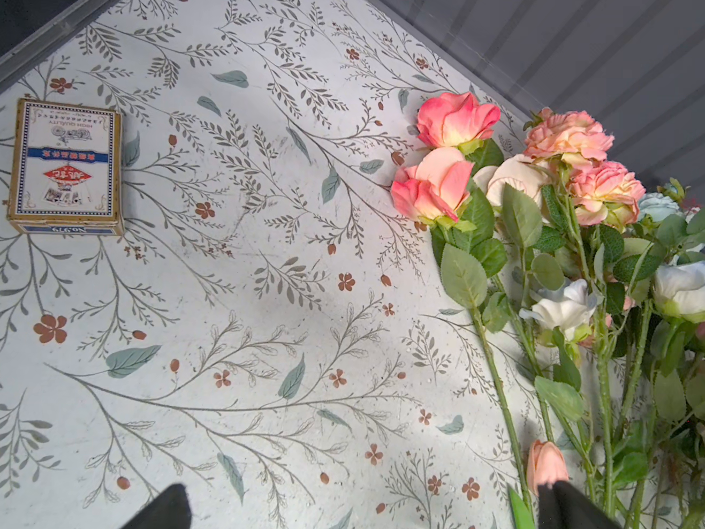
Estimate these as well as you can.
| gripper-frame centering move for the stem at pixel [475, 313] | Right 108 mm and down 80 mm. |
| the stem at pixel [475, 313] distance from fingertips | 276 mm. |
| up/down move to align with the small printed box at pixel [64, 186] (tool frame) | Up 42 mm. |
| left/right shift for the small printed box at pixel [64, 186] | Left 200 mm. |
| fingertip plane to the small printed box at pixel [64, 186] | 189 mm. |
